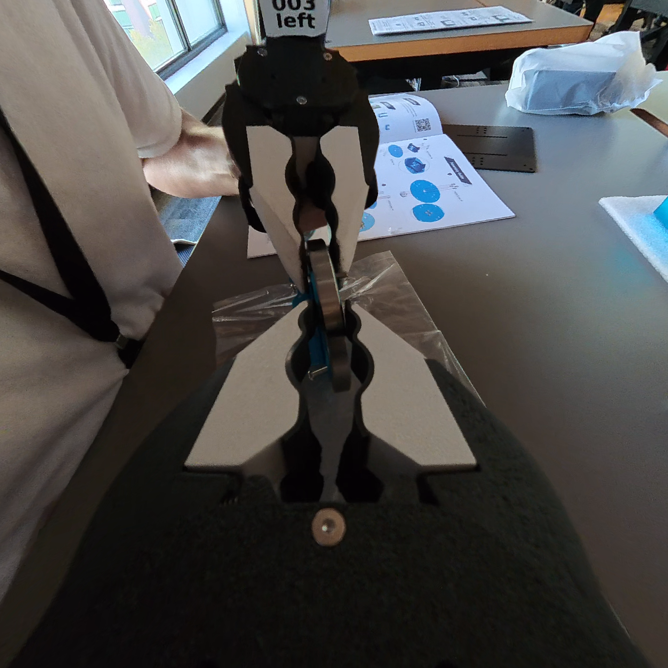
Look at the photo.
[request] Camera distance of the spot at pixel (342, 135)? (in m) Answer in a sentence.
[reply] Measured from the camera, the spot at pixel (342, 135) is 0.169 meters away.
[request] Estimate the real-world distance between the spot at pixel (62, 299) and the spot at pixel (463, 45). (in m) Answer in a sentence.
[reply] The actual distance between the spot at pixel (62, 299) and the spot at pixel (463, 45) is close to 1.085 meters.
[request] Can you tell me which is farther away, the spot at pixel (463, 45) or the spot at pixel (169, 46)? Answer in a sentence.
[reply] Comparing the spot at pixel (169, 46) and the spot at pixel (463, 45), the more distant object is the spot at pixel (169, 46).
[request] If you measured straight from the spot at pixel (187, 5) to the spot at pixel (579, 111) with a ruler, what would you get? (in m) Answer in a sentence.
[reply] In the real scene, the spot at pixel (187, 5) and the spot at pixel (579, 111) are separated by 4.238 meters, point to point.
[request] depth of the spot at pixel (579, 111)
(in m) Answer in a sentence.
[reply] In camera coordinates, the spot at pixel (579, 111) has a depth of 0.414 meters.
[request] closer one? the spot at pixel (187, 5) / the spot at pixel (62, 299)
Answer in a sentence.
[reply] Of the spot at pixel (62, 299) and the spot at pixel (187, 5), the one nearer the lens is the spot at pixel (62, 299).
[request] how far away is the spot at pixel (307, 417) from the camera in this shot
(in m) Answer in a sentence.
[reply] From where the picture was taken, the spot at pixel (307, 417) is about 0.078 meters away.
